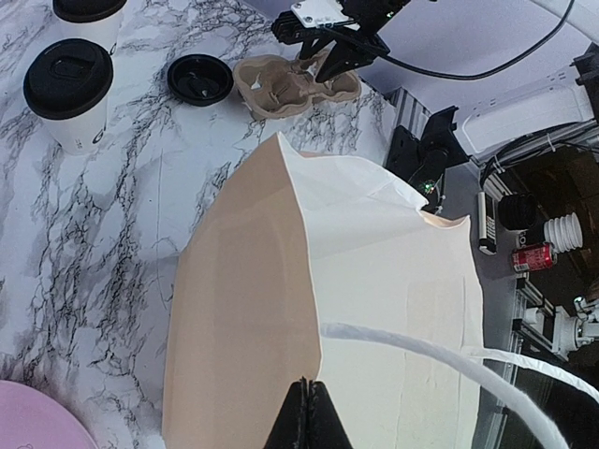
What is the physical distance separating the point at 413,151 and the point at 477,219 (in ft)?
0.888

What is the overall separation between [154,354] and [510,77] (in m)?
0.744

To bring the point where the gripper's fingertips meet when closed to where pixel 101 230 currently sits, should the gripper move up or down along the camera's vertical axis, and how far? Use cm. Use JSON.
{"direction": "up", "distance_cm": 5.3}

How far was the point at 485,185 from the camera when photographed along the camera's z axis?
2.190ft

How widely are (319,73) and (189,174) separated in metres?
0.209

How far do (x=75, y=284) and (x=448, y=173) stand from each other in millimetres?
664

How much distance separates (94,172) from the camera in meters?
0.300

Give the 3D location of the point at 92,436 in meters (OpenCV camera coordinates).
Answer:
(-0.227, 0.218, 0.233)

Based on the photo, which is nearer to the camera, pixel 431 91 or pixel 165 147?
pixel 165 147

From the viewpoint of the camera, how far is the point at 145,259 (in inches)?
12.23

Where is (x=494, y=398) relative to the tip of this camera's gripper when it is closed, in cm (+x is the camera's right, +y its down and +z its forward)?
(41.9, 32.0, 45.4)

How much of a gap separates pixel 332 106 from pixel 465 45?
292 millimetres

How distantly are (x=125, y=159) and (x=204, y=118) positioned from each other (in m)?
0.116

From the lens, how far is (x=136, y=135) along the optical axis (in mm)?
332

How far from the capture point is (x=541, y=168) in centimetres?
226.0

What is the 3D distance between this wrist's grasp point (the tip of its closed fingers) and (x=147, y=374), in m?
0.271

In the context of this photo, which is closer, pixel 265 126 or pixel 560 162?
pixel 265 126

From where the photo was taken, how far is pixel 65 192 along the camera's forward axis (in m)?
0.279

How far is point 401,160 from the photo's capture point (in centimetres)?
49.9

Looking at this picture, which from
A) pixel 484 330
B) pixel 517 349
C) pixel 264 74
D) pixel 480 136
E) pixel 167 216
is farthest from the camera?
pixel 517 349

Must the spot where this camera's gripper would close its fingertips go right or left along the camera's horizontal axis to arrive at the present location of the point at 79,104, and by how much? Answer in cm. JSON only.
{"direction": "left", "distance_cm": 19.3}

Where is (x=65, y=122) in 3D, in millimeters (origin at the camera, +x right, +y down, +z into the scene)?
(-211, -96, 212)

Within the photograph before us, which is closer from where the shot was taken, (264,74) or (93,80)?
(93,80)

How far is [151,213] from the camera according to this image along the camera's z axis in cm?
32.4

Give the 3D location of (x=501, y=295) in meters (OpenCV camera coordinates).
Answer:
(0.446, 0.147, 0.617)

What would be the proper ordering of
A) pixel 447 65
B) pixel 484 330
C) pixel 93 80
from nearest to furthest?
pixel 93 80
pixel 447 65
pixel 484 330

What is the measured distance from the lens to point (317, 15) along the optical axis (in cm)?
28.7
